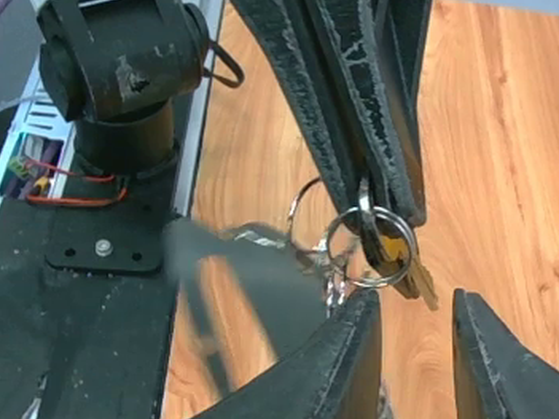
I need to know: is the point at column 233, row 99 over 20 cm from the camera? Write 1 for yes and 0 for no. 1
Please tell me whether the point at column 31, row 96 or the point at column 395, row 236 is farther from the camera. point at column 31, row 96
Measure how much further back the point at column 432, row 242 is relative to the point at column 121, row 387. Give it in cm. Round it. 8
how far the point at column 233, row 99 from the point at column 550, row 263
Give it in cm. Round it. 28
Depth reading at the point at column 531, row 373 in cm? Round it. 9
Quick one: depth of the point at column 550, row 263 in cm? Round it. 49
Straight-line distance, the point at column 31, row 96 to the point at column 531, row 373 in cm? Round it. 52
